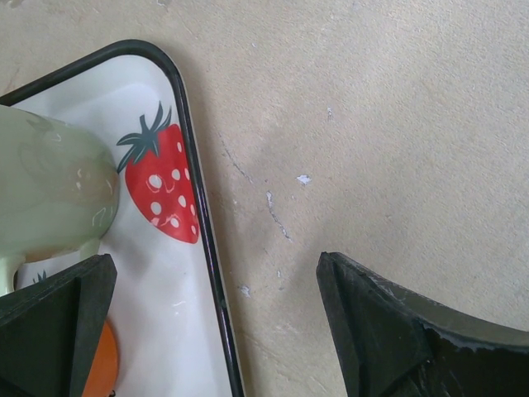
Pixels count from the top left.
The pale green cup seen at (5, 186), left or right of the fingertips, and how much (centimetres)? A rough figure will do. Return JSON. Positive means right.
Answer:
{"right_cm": -9}
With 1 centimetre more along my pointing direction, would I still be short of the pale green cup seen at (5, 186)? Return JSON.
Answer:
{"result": true}
